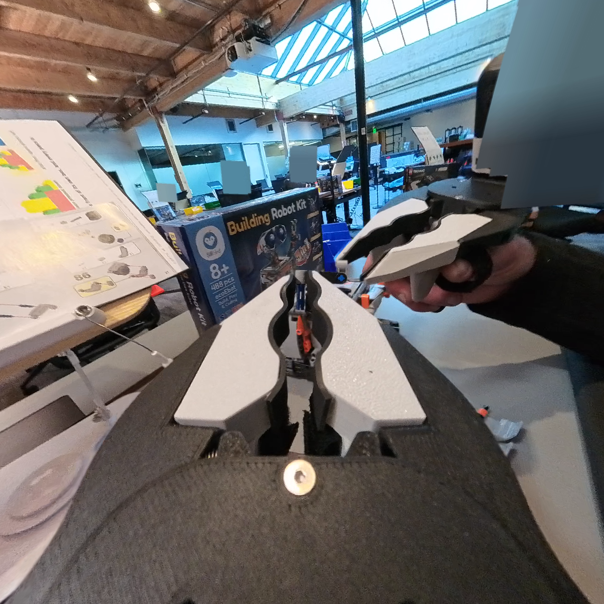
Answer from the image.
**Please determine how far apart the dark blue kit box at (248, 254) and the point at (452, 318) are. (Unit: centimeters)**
Between the dark blue kit box at (248, 254) and the point at (452, 318), the distance is 34.7 cm.

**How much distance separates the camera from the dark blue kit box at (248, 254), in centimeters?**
The depth of the dark blue kit box at (248, 254) is 39.7 cm.

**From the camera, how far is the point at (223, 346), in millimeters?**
The point at (223, 346) sits 85 mm from the camera.

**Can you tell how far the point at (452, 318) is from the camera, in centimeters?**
Looking through the camera, the point at (452, 318) is about 41.8 cm away.

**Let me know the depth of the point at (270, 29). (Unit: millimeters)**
Looking through the camera, the point at (270, 29) is about 3770 mm away.

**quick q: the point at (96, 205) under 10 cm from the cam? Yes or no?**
No.

